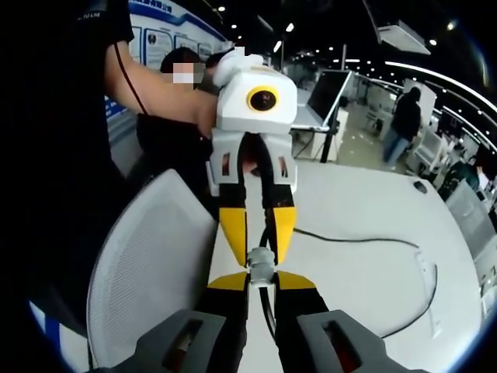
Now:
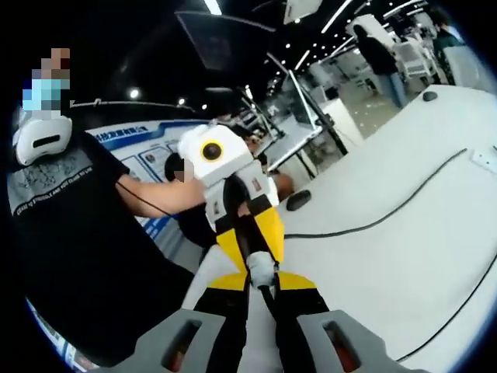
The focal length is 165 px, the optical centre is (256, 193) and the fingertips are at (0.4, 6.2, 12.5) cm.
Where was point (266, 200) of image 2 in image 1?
[289, 194]
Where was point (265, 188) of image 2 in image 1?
[292, 178]
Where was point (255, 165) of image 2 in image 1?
[287, 141]
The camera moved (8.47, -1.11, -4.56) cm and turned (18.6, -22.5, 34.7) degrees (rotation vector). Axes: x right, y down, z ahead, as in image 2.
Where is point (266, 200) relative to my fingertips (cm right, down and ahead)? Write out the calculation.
Match in image 1: (289, 194)
Lens distortion: small
With the camera's turn undone = (289, 194) rotated by (-18.6, 22.5, -34.7) degrees = (376, 206)
Parallax in x = 376 - 266 = 110 px
Pixels from centre = 376 - 256 = 120 px
Depth = (focal length * move right - pixels from centre * move ahead) / parallax = (165 * 8.47 - 120 * (-4.56)) / 110 = (1397.55 - (-547.2)) / 110 = 1944.75 / 110 = 17.7 cm
Right of the camera = (x - centre x) * depth / focal length = (266 - 256) * 17.7 / 165 = 1.1 cm
Down from the camera = (y - centre y) * depth / focal length = (200 - 193) * 17.7 / 165 = 0.8 cm
Offset = (right, down, depth) - fingertips = (1.1, 0.8, 17.7) - (0.4, 6.2, 12.5) = (0.7, -5.4, 5.2) cm
Between the fingers? no
